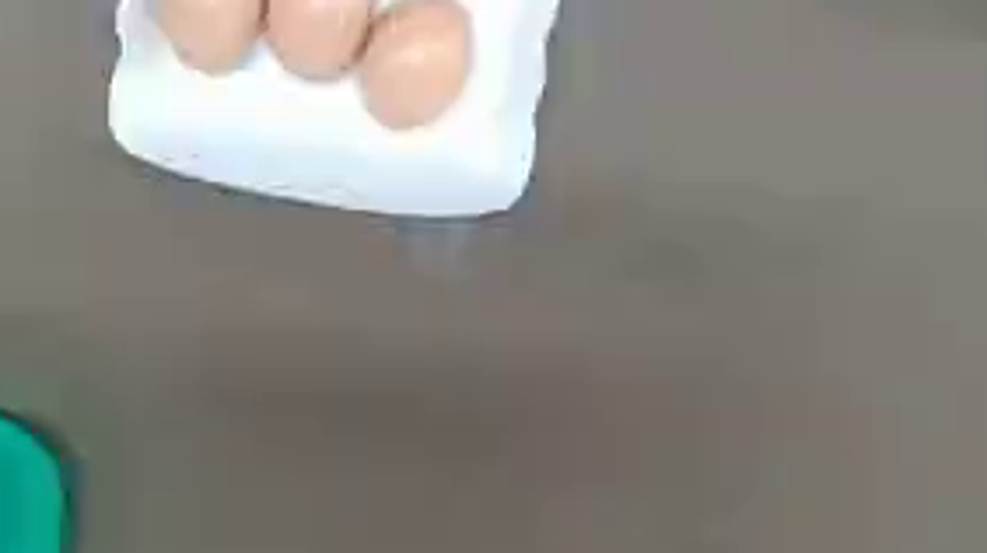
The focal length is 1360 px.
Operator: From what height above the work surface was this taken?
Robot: 573mm
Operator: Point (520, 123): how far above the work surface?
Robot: 19mm
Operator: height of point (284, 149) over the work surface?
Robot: 18mm
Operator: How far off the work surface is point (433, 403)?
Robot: 0mm
